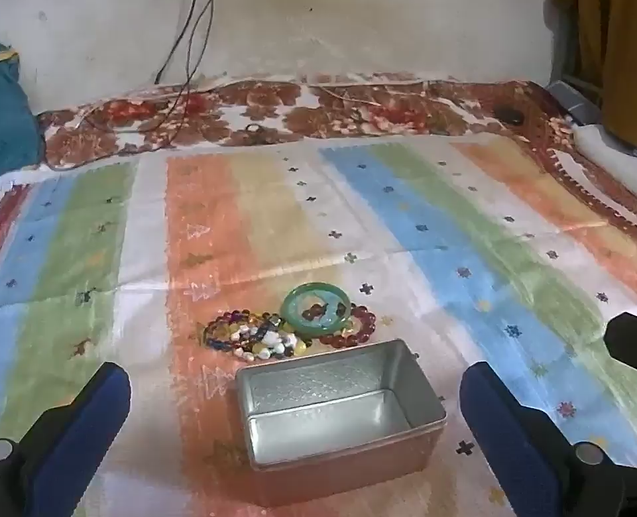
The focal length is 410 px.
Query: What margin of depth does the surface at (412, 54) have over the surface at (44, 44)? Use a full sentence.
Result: From the viewpoint, the surface at (412, 54) is farther than the surface at (44, 44) by approximately 29.7 centimeters.
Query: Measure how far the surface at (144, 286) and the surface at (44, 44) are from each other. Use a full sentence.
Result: The 3D distance between the surface at (144, 286) and the surface at (44, 44) comes to 90.8 centimeters.
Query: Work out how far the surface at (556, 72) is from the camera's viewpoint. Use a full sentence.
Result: From where the picture was taken, the surface at (556, 72) is about 123.0 centimeters away.
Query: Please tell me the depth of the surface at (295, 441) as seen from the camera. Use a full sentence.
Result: The distance from the camera to the surface at (295, 441) is 31.9 centimeters.
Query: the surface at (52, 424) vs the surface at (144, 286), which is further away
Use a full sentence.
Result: Measured from the camera, the farther of the surface at (52, 424) and the surface at (144, 286) is the surface at (144, 286).
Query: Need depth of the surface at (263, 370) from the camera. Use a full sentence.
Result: The range from the camera to the surface at (263, 370) is 31.0 centimeters.
